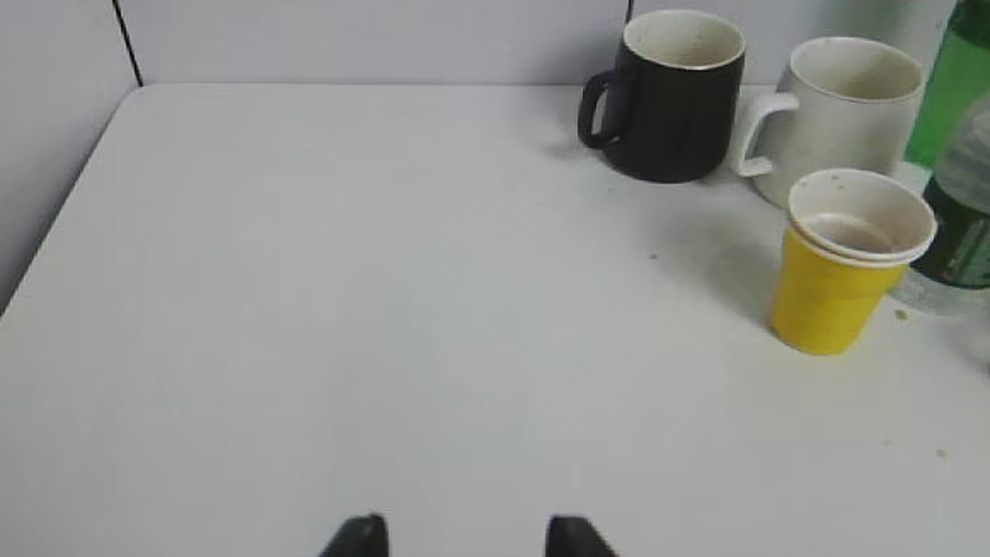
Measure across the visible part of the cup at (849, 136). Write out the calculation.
Actual size ≈ 9.1 cm
Endpoints: (781, 78), (890, 171)
Size in pixels = √((890 - 781)² + (171 - 78)²) = 143 px
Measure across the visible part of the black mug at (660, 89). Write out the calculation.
Actual size ≈ 11.8 cm
Endpoints: (643, 180), (676, 11)
Size in pixels = √((676 - 643)² + (180 - 11)²) = 172 px
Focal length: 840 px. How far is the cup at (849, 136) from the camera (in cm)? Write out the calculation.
Depth = focal length · actual size / size in pixels = 840 · 9.1 / 143 = 53.5 cm
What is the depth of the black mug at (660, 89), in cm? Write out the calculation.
Depth = focal length · actual size / size in pixels = 840 · 11.8 / 172 = 57.6 cm
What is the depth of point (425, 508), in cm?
40.7
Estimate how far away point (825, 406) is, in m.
0.452
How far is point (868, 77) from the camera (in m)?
0.557
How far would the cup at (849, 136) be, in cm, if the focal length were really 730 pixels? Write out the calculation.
Depth = focal length · actual size / size in pixels = 730 · 9.1 / 143 = 46.5 cm
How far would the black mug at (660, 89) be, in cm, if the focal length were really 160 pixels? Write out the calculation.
Depth = focal length · actual size / size in pixels = 160 · 11.8 / 172 = 11.0 cm
